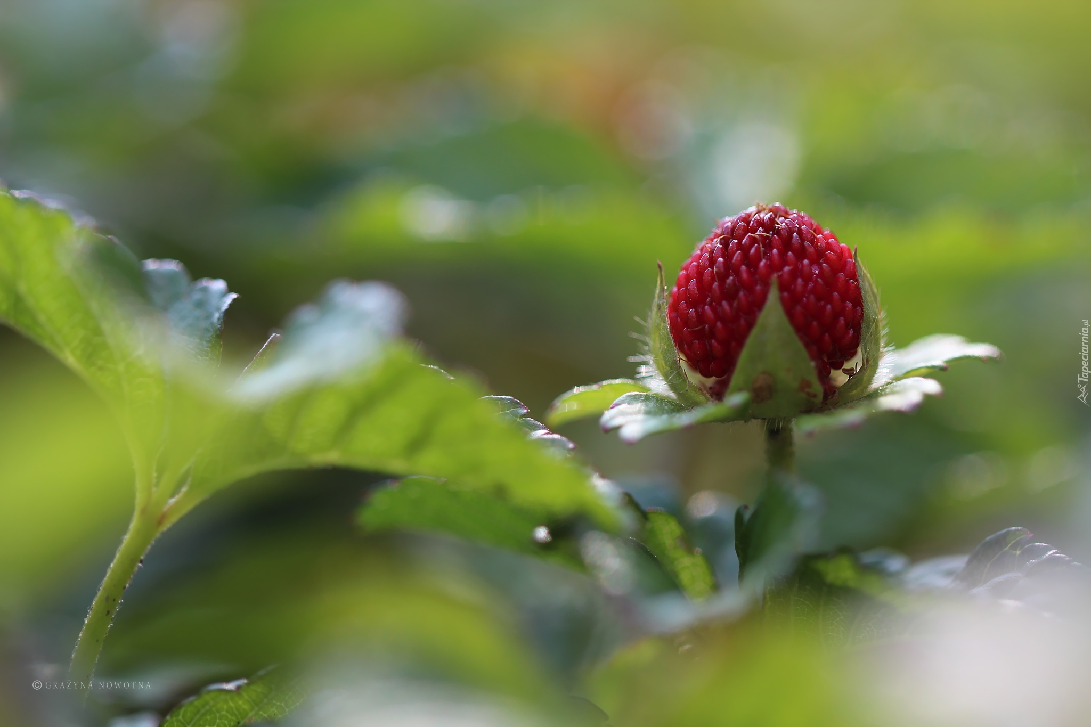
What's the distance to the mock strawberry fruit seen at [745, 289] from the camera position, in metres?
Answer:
The camera is 0.090 m from the mock strawberry fruit seen at [745, 289].
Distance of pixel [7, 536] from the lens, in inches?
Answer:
Estimated at 4.0 in.
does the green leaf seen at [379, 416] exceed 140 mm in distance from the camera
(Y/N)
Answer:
N
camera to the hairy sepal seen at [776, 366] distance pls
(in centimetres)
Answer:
I'd estimate 8.5 cm.
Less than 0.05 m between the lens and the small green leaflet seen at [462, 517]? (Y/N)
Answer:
N
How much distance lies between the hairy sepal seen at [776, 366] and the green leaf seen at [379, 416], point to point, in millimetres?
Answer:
Roughly 25 mm.
